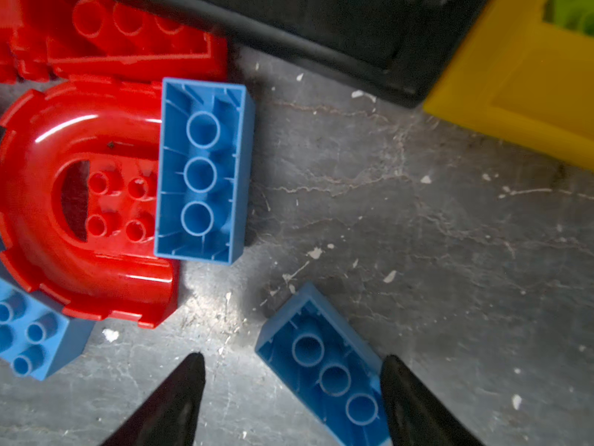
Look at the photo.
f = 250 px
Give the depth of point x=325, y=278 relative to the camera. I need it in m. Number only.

0.121

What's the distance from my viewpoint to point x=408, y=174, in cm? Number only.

11.5

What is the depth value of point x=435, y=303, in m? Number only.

0.120

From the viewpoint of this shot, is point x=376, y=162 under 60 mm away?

No.

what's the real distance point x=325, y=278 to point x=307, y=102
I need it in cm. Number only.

7.8

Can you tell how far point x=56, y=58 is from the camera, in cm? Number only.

9.3

